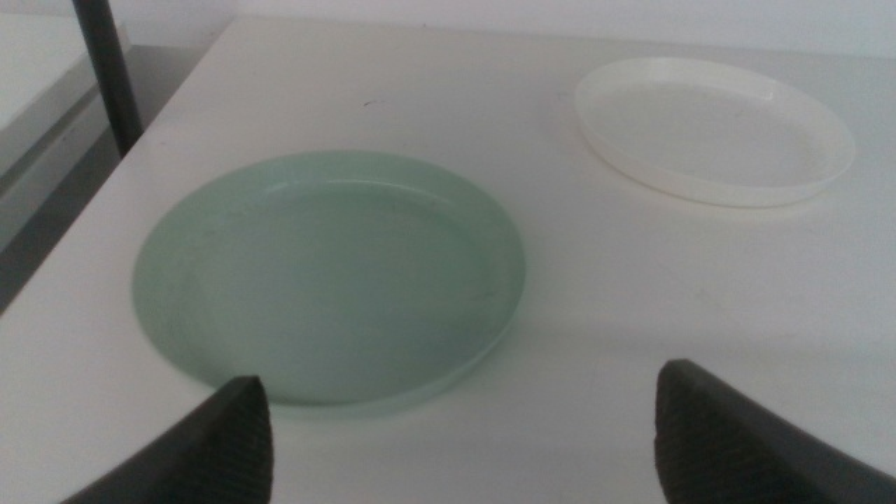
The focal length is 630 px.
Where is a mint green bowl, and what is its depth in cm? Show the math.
Pixel: (328, 275)
Endpoints: (133, 273), (524, 283)
Span in pixels = sqrt((524 - 133)^2 + (283 - 273)^2) = 391 px
Actual span ≈ 18.6 cm
Depth = focal length * actual span / span in pixels = 630 * 18.6 / 391 = 30.0 cm
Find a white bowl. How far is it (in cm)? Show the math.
Pixel: (714, 129)
Endpoints: (574, 101), (848, 164)
Span in pixels = sqrt((848 - 574)^2 + (164 - 101)^2) = 281 px
Actual span ≈ 18.8 cm
Depth = focal length * actual span / span in pixels = 630 * 18.8 / 281 = 42.1 cm
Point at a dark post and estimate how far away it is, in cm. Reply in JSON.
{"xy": [105, 69], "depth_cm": 38.2}
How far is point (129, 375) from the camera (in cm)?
26.9
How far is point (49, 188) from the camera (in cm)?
46.3
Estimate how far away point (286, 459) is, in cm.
24.3
